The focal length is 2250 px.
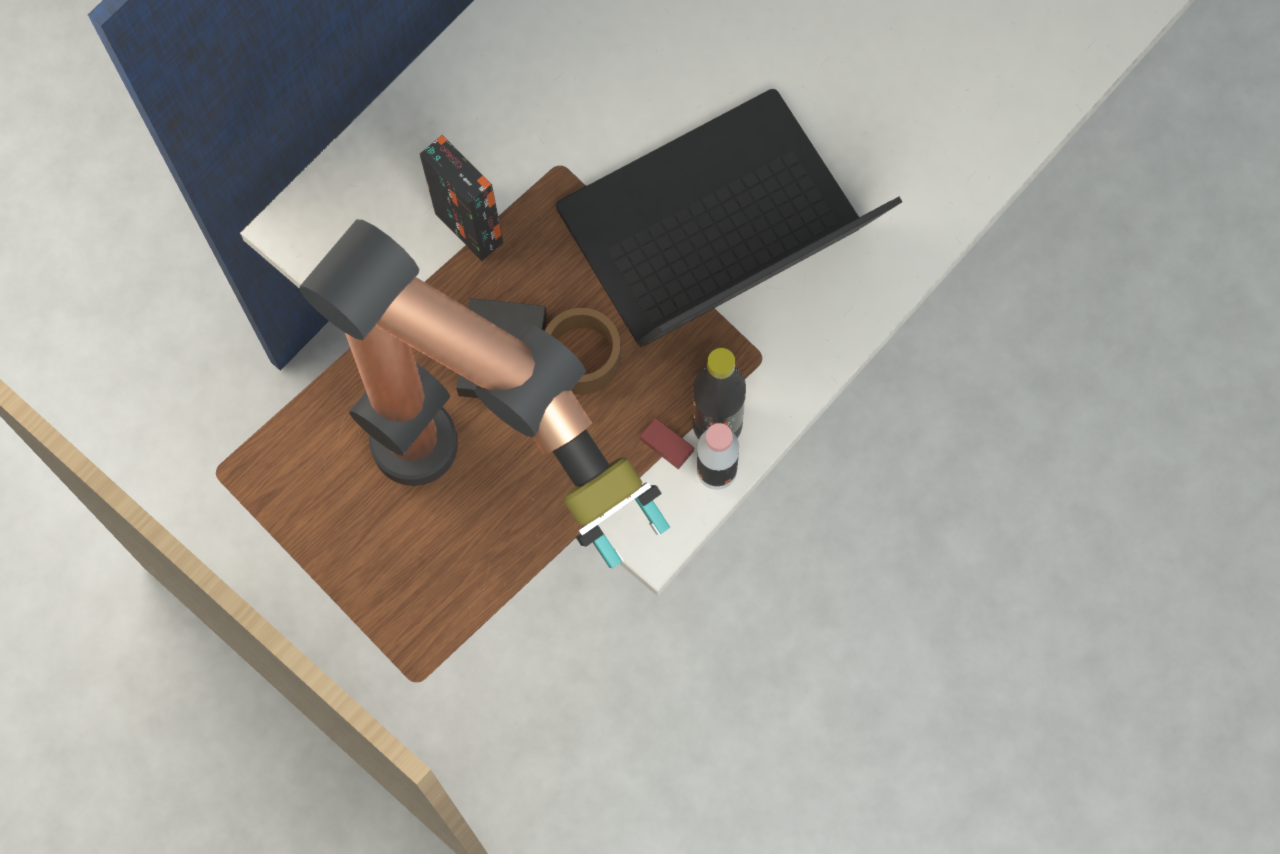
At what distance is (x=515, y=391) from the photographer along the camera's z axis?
2.26 metres

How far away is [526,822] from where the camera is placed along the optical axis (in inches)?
126.21

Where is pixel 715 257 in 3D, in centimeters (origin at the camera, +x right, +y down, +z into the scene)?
(9.2, -20.6, 274.4)

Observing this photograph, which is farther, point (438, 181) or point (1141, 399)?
point (1141, 399)

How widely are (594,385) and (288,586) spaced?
0.83 metres

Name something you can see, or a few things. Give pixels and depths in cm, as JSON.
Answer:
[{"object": "box", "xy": [462, 197], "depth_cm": 259.0}, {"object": "bottle", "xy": [717, 457], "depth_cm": 256.4}]

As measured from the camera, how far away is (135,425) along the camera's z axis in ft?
11.12

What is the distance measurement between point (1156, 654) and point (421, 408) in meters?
1.30

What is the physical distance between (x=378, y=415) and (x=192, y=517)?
941 millimetres

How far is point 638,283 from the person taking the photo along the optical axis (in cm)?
273.4

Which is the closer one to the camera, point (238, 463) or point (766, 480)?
point (238, 463)

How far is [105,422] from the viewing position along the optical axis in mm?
3392

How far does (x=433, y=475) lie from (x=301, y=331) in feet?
2.60

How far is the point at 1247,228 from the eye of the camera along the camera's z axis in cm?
345.9

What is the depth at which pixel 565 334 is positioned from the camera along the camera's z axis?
2.73 metres

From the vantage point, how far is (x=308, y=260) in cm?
276.4

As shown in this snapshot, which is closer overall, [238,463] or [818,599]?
[238,463]

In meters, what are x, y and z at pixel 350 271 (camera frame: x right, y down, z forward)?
(-0.271, -0.145, 2.107)
